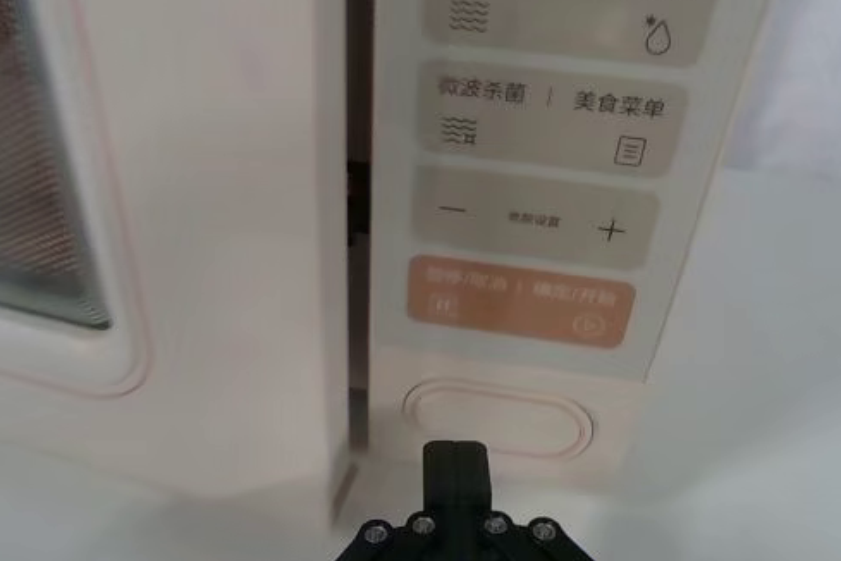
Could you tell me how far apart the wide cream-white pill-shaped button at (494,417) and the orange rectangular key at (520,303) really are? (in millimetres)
45 mm
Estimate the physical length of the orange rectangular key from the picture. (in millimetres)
58 mm
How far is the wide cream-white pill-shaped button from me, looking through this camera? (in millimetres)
204 mm
